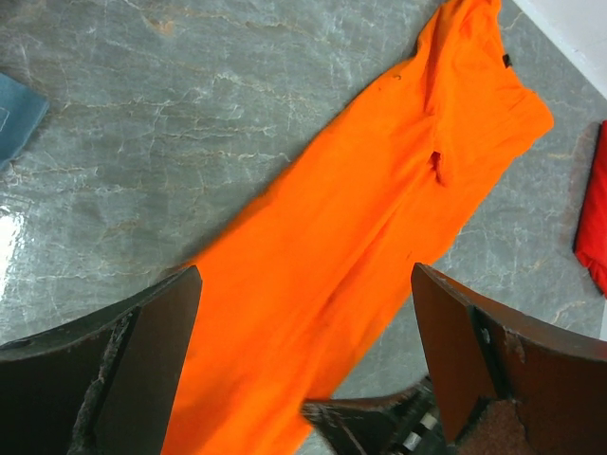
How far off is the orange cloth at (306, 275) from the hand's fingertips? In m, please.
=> Around 0.185 metres.
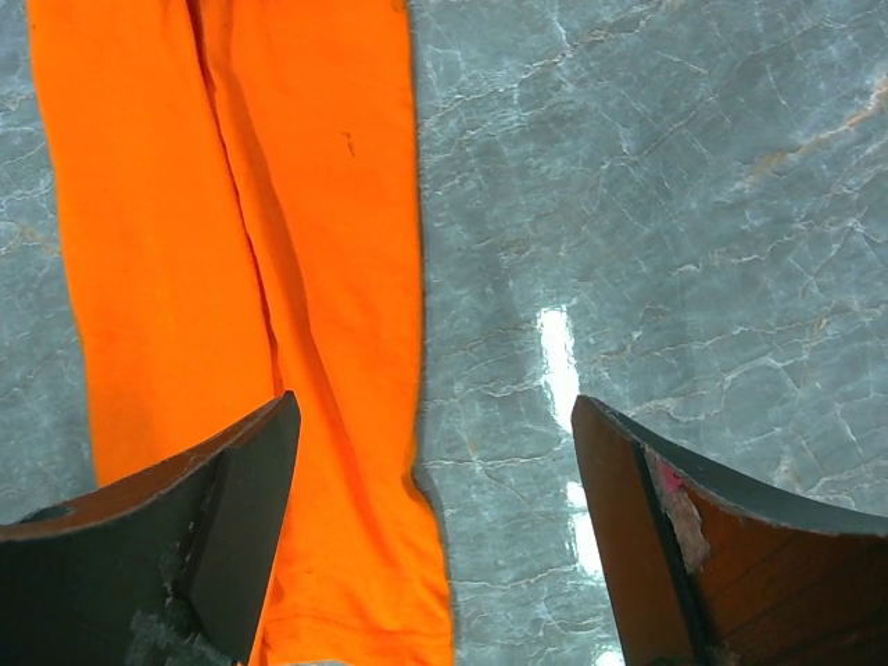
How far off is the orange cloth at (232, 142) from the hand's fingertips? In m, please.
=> Around 0.208 metres.
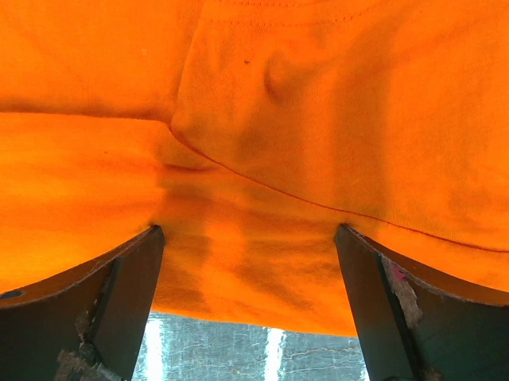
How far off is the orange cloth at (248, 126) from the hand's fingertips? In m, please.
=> Around 0.051 metres.
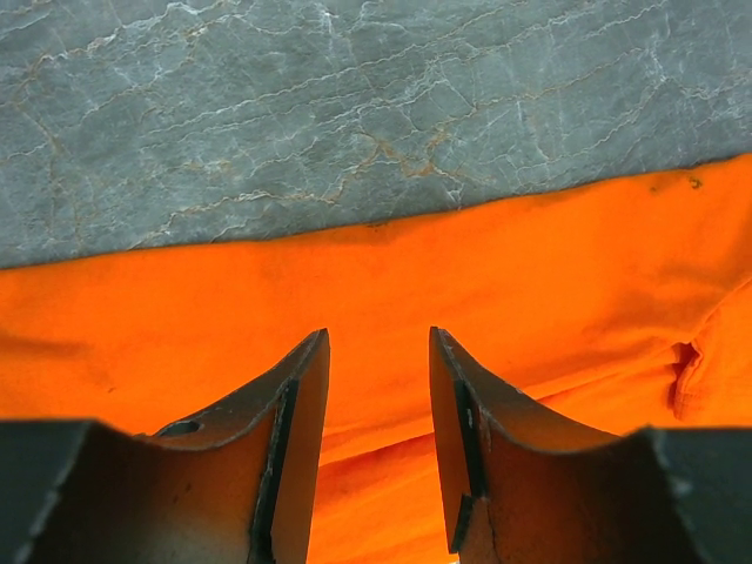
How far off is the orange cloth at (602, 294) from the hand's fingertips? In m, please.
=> Around 0.167 metres.
